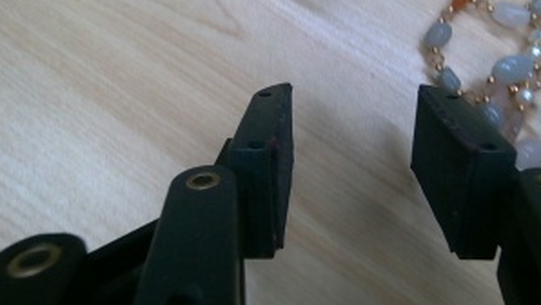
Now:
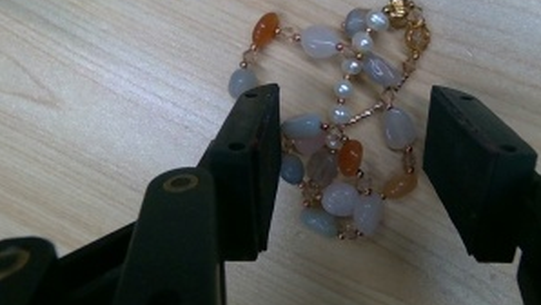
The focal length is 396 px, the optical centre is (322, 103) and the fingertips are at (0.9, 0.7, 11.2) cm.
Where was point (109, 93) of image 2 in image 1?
[299, 33]
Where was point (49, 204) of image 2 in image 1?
[204, 133]
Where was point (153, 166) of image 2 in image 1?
[330, 107]
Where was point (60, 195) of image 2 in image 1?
[219, 124]
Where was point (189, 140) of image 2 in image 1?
[373, 87]
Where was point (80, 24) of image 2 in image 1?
out of view
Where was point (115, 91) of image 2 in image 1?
[305, 33]
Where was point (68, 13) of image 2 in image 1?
out of view
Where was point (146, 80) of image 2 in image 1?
[338, 28]
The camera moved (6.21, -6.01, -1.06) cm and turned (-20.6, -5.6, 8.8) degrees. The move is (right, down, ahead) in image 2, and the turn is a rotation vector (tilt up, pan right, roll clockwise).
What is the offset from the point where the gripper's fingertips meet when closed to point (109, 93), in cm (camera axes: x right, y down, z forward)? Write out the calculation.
In image 1: (299, 33)
Lens distortion: small
Corrected for the turn = (299, 33) rotated by (20.6, 5.6, -8.8) degrees = (314, -128)
Parallax in y = -128 - 93 = -221 px
Pixels from centre = -128 - 103 = -231 px
Depth = (focal length * move down - pixels from centre * move ahead) / parallax = (396 * (-6.01) - (-231) * (-1.06)) / (-221) = (-2379.96 - 244.86) / (-221) = -2624.82 / (-221) = 11.9 cm
Right of the camera = (x - centre x) * depth / focal length = (109 - 322) * 11.9 / 396 = -6.4 cm
Down from the camera = (y - centre y) * depth / focal length = (93 - 103) * 11.9 / 396 = -0.3 cm
Offset = (right, down, depth) - fingertips = (-6.4, -0.3, 11.9) - (0.9, 0.7, 11.2) = (-7.3, -1.0, 0.7) cm
Between the fingers? no
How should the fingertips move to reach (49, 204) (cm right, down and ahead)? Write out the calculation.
In image 1: (204, 133)
Lens distortion: small
Corrected for the turn = (204, 133) rotated by (20.6, 5.6, -8.8) degrees = (237, 4)
Parallax in y = 4 - 204 = -200 px
Pixels from centre = 4 - 103 = -99 px
Depth = (focal length * move down - pixels from centre * move ahead) / parallax = (396 * (-6.01) - (-99) * (-1.06)) / (-200) = (-2379.96 - 104.94) / (-200) = -2484.9 / (-200) = 12.4 cm
Right of the camera = (x - centre x) * depth / focal length = (49 - 322) * 12.4 / 396 = -8.5 cm
Down from the camera = (y - centre y) * depth / focal length = (204 - 103) * 12.4 / 396 = 3.2 cm
Offset = (right, down, depth) - fingertips = (-8.5, 3.2, 12.4) - (0.9, 0.7, 11.2) = (-9.4, 2.5, 1.2) cm
Between the fingers? no
